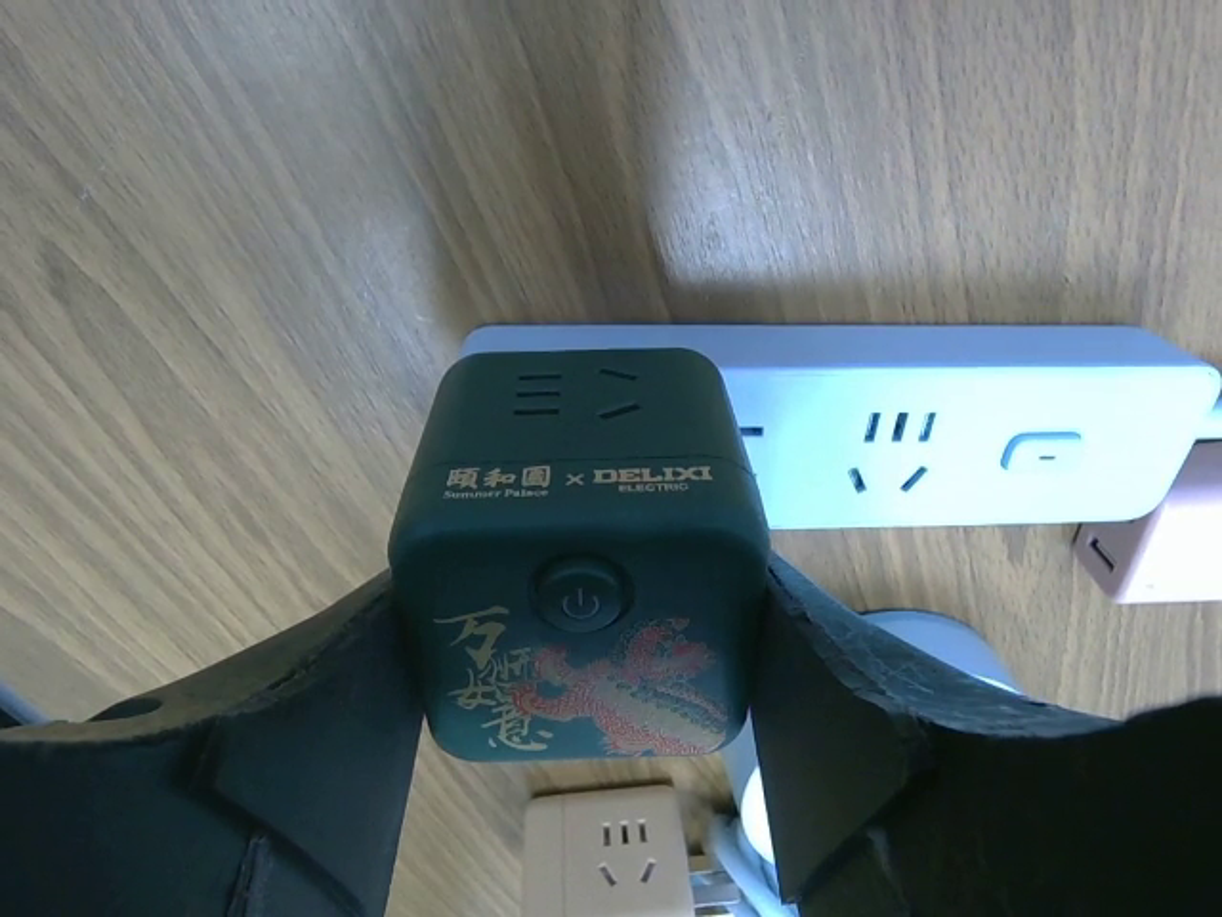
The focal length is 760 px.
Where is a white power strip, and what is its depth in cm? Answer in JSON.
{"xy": [875, 425], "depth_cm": 16.7}
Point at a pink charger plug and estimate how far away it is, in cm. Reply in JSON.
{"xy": [1159, 554], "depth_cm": 19.8}
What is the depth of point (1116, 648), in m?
0.258
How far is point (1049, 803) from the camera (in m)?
0.048
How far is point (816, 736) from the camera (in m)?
0.091
